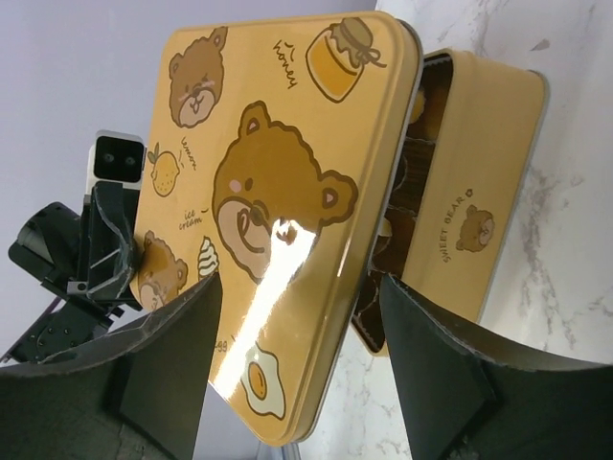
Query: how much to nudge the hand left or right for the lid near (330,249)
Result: 1.1 centimetres right
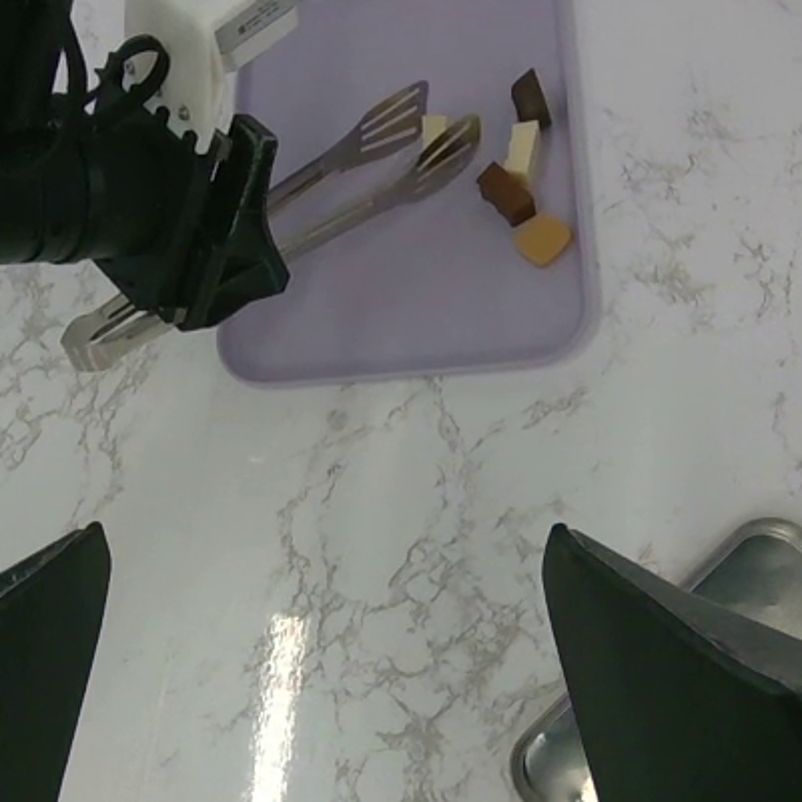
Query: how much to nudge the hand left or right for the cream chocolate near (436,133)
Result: 6.9 centimetres right
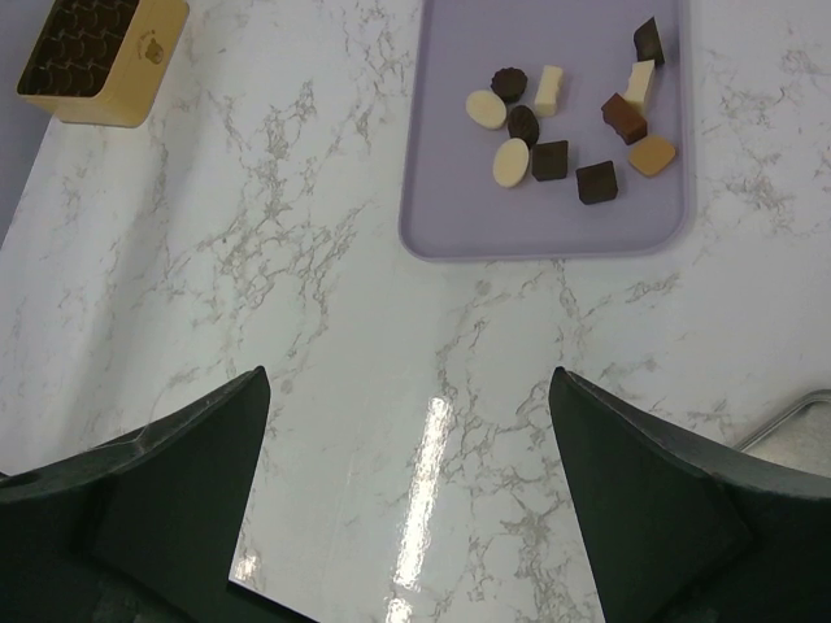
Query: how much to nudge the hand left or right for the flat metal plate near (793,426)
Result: 23.4 centimetres right
